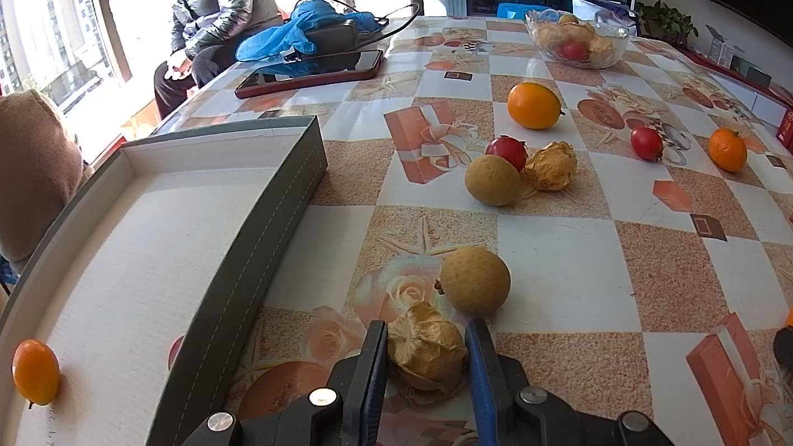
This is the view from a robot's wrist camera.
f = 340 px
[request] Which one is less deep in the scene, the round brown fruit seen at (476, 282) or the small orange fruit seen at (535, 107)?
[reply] The round brown fruit
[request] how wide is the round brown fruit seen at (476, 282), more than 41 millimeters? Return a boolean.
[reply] False
